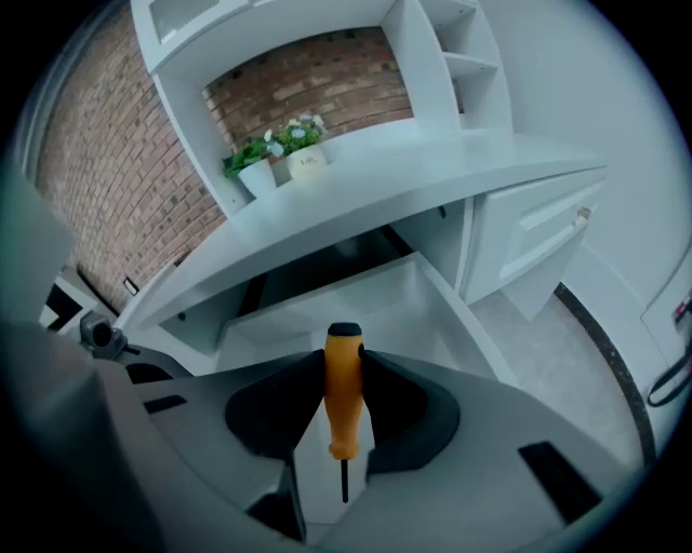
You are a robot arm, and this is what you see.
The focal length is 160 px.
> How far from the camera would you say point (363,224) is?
9.6 centimetres
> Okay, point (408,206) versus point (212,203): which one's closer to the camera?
Point (408,206)
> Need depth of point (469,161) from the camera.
10.9 centimetres
